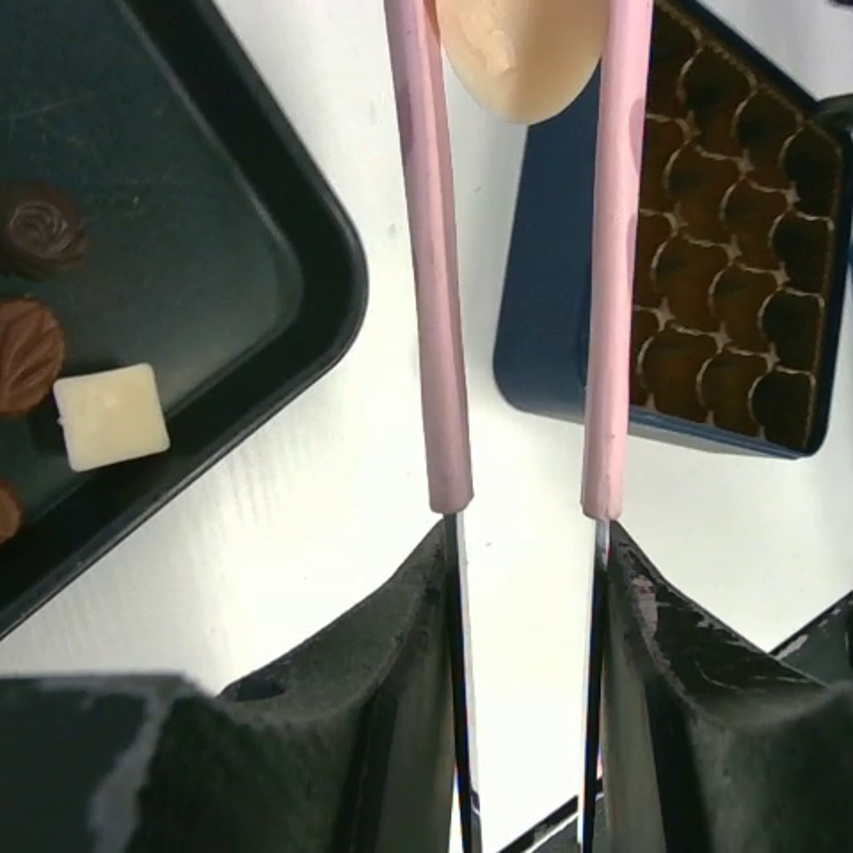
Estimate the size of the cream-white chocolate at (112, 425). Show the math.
Real size ≈ 2.6 cm
Edges: (102, 374), (120, 461)
Size in pixels = √((120 − 102)² + (461 − 374)²) = 89 px
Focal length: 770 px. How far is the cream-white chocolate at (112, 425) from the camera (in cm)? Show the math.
Depth = focal length × real size / size in pixels = 770 × 2.6 / 89 = 22.5 cm
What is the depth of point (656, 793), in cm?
6.3
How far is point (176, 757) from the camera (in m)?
0.033
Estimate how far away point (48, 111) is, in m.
0.225
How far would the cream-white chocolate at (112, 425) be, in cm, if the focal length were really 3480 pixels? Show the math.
Depth = focal length × real size / size in pixels = 3480 × 2.6 / 89 = 101.7 cm
